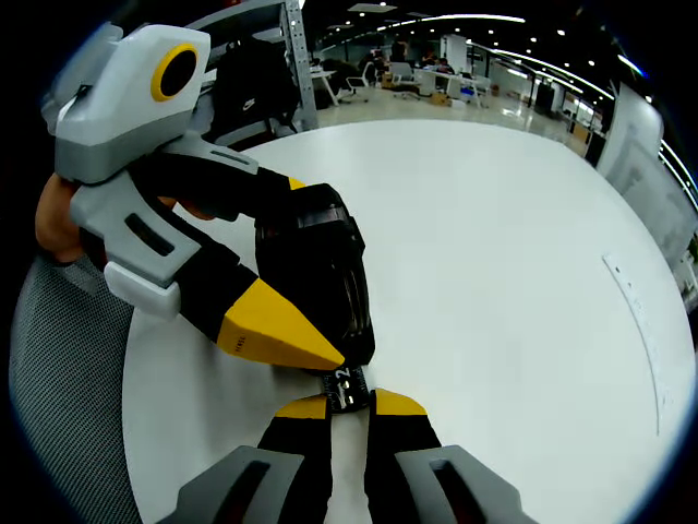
distance from the spot at pixel (425, 257) to the rounded black tape measure seen at (311, 257)	117 millimeters
the spot at pixel (425, 257) vs the rounded black tape measure seen at (311, 257) depth delta	88 millimeters
depth offset the spot at pixel (390, 211) relative to the spot at pixel (442, 252)	33 millimeters
the spot at pixel (479, 163) vs the spot at pixel (460, 231) farther	The spot at pixel (479, 163)
the spot at pixel (225, 443) observed depth	104 millimeters
the spot at pixel (401, 159) depth (from camera)	281 millimeters
